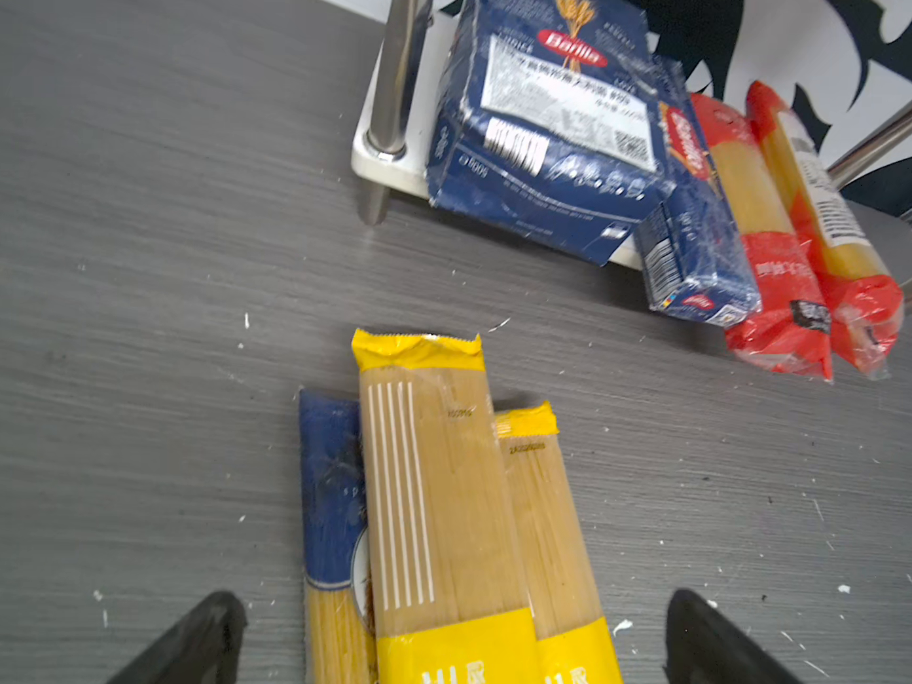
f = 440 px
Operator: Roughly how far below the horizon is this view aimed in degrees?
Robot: approximately 55 deg
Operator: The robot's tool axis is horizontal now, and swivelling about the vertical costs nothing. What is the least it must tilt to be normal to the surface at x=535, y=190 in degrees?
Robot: approximately 6 deg
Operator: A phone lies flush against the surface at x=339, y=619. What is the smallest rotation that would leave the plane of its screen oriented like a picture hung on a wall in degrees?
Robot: approximately 77 deg
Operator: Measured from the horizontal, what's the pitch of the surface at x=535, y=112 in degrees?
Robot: approximately 6 deg
